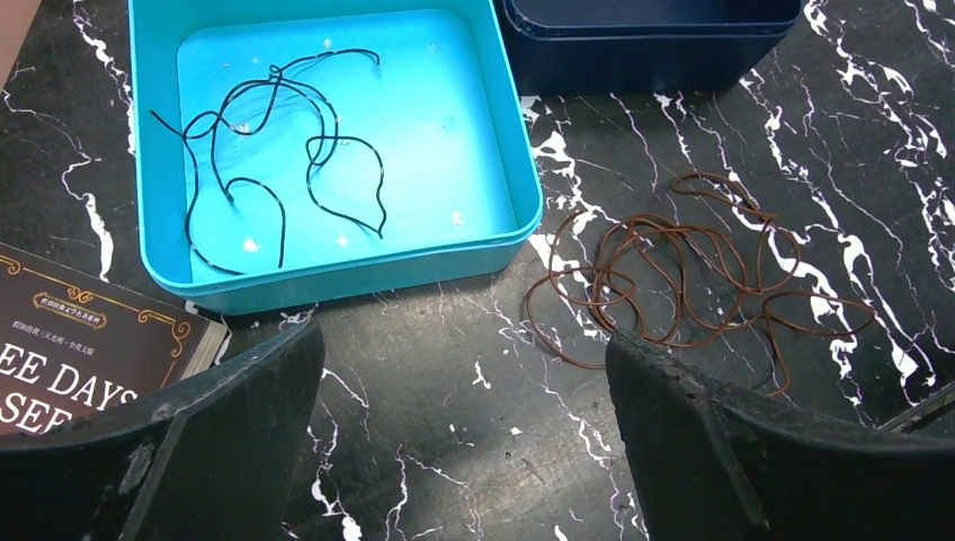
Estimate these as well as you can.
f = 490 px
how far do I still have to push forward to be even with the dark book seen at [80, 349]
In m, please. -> Along the gripper's pointing direction, the dark book seen at [80, 349] lies ahead of the fingertips by 0.041 metres.
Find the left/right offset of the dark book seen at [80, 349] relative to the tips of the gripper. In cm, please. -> The arm's lateral step to align the jaws with the dark book seen at [80, 349] is 18.9 centimetres left.
